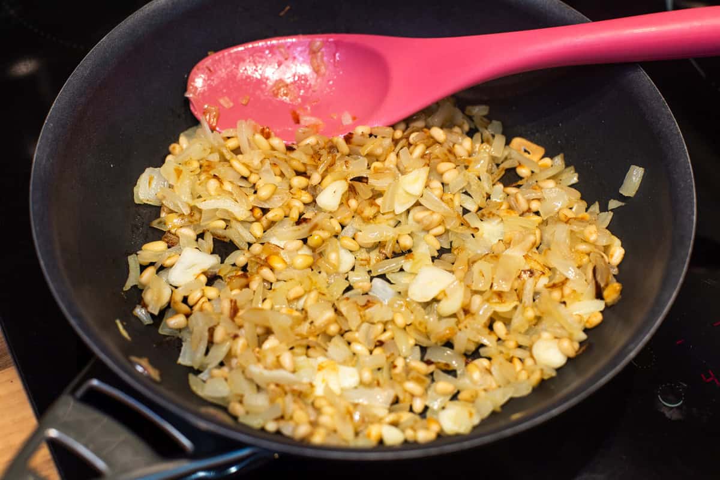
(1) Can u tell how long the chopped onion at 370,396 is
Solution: 0.8 in
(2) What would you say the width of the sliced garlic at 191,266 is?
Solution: 0.5 in
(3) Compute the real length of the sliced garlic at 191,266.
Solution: 0.9 in
